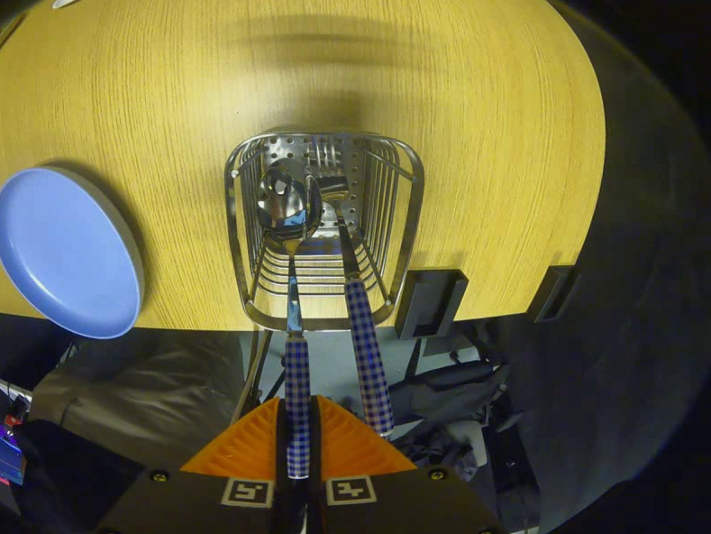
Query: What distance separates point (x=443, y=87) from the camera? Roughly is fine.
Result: approx. 170 mm
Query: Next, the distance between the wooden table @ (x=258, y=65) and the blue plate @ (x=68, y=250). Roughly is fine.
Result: approx. 262 mm
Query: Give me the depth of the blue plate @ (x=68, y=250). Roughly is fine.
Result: approx. 187 mm
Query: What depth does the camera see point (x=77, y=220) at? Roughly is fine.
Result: approx. 174 mm
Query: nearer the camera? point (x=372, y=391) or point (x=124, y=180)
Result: point (x=372, y=391)
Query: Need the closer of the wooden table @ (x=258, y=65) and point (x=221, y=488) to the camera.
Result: point (x=221, y=488)
